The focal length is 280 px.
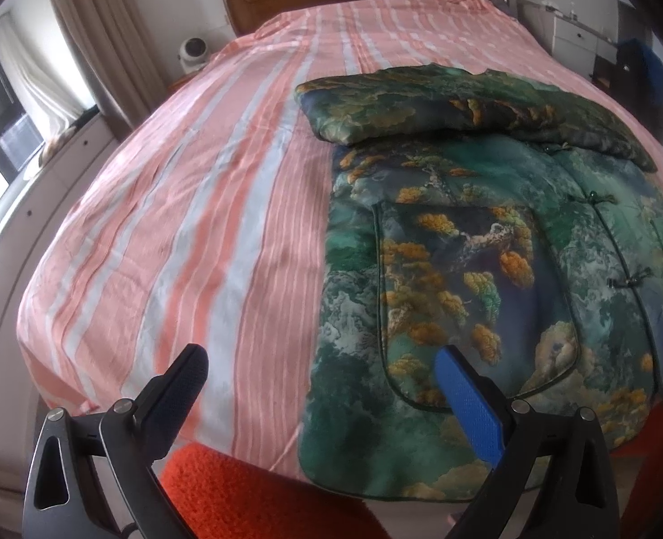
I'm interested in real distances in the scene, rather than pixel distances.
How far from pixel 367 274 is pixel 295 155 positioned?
0.20 m

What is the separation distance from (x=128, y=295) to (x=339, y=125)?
0.27 meters

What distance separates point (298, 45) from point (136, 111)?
130.1 centimetres

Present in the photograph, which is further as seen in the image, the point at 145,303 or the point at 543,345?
the point at 145,303

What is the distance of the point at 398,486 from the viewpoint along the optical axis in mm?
110

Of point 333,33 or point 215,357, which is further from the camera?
point 333,33

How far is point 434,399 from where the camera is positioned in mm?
124

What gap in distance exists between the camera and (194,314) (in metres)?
0.20

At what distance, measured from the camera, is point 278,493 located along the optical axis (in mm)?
127

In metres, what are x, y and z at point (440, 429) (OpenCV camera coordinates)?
(0.057, 0.082, 0.117)

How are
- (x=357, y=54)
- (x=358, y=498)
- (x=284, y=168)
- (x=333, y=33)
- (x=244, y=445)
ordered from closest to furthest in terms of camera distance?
(x=358, y=498) < (x=244, y=445) < (x=284, y=168) < (x=357, y=54) < (x=333, y=33)

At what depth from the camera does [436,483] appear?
10.6 cm

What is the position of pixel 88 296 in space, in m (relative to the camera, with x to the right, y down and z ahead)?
(-0.275, 0.031, 0.223)

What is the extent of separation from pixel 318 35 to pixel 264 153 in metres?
0.96

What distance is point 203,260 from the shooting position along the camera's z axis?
0.769ft

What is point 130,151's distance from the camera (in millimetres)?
501

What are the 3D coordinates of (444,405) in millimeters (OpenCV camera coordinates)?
(59, 69, 122)

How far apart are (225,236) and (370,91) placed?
0.21 metres

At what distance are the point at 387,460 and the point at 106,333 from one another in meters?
0.26

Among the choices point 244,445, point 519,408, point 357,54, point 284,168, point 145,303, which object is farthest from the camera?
point 357,54

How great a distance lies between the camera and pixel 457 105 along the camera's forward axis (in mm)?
230

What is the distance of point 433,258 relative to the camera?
165 millimetres

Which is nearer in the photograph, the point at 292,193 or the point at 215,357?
the point at 215,357
